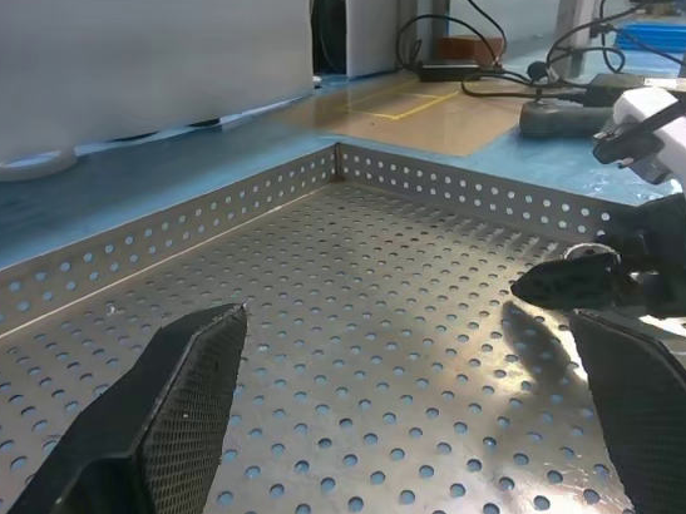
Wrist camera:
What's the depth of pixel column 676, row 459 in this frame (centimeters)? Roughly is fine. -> 7 cm.
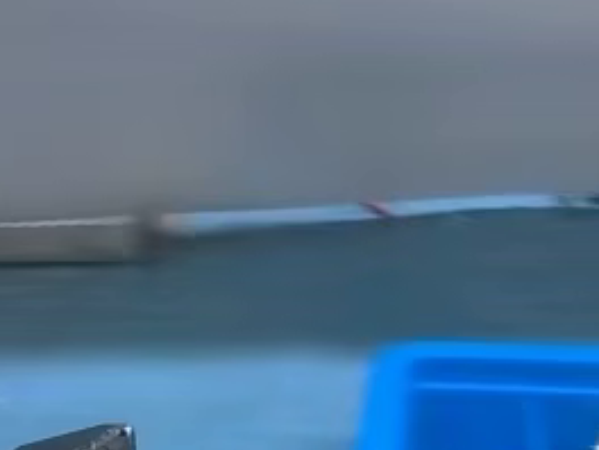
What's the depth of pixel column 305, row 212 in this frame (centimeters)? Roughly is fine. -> 72 cm.
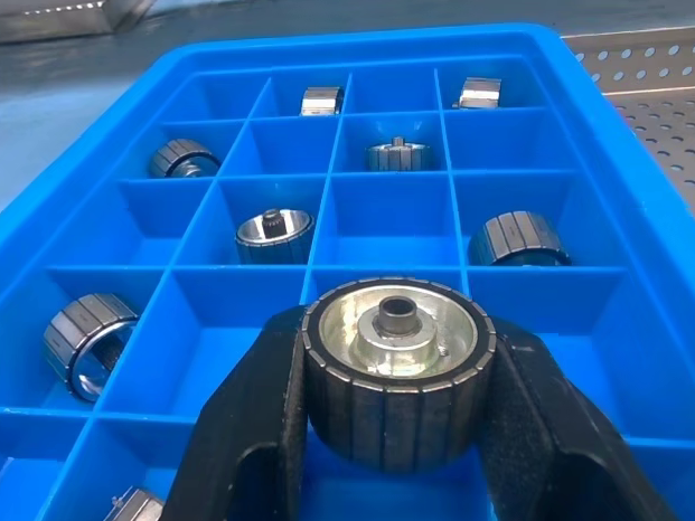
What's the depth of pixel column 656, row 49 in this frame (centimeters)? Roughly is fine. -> 30 cm.
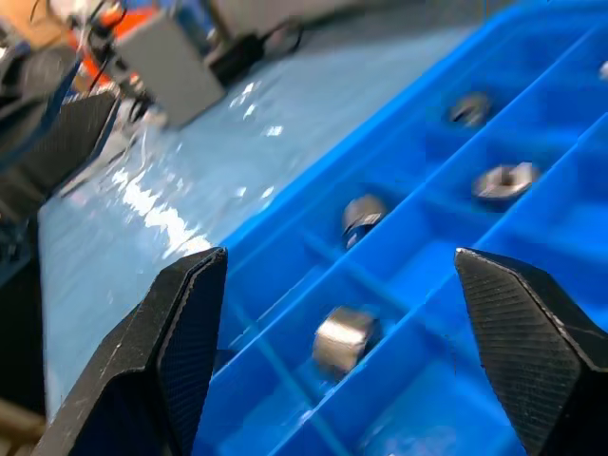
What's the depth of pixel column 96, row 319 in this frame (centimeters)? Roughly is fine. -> 33 cm.
